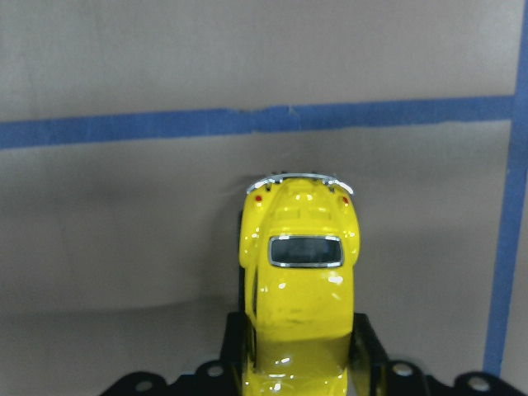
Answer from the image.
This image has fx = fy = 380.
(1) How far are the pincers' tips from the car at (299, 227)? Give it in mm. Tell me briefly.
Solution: Measured at the fingertips, my distance to the car at (299, 227) is 52 millimetres.
